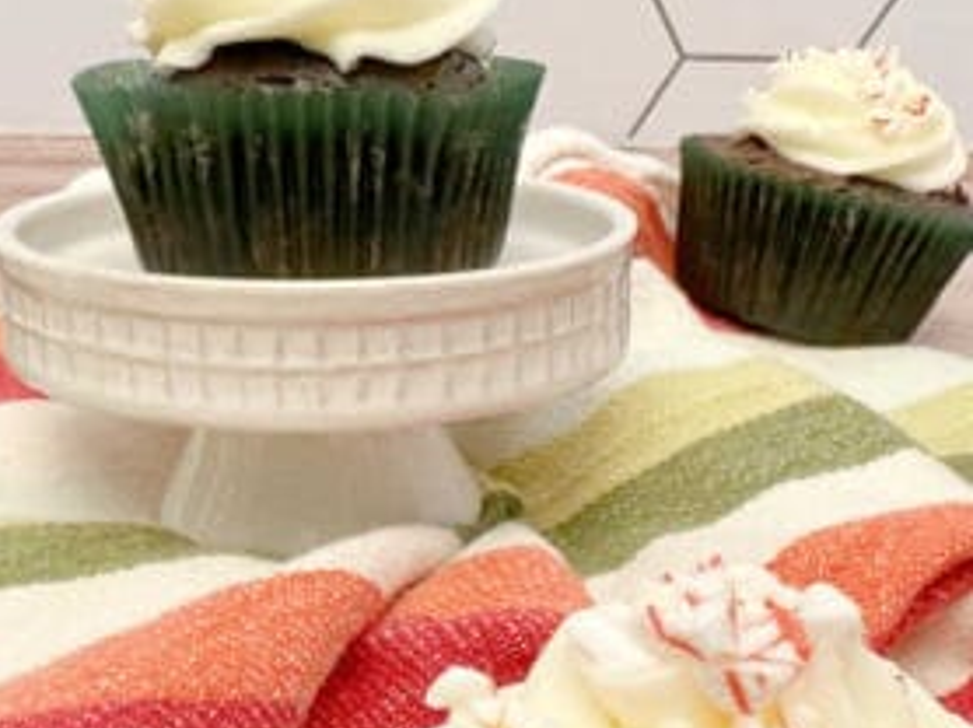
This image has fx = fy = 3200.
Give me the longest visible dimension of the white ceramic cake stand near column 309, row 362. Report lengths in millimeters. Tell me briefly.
Estimated 88 mm.
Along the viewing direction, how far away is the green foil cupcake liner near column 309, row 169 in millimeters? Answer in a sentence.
I'd say 466 mm.
